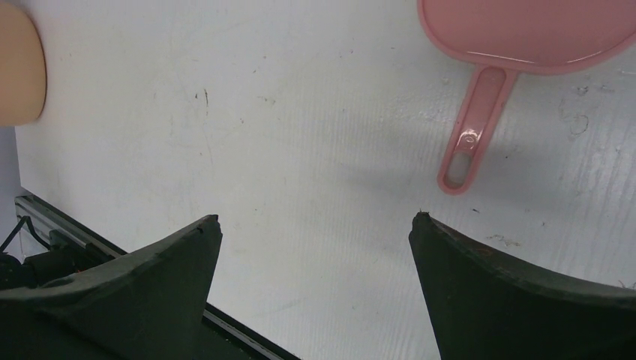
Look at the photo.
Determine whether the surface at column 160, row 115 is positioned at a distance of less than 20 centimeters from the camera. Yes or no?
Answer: No
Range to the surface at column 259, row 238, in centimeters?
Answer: 32 centimeters
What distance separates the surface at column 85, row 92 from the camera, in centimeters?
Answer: 47 centimeters
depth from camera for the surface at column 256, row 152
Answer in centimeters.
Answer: 30 centimeters
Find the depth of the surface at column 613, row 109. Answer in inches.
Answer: 6 inches
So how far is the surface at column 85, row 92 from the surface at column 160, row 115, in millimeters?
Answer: 194 millimeters
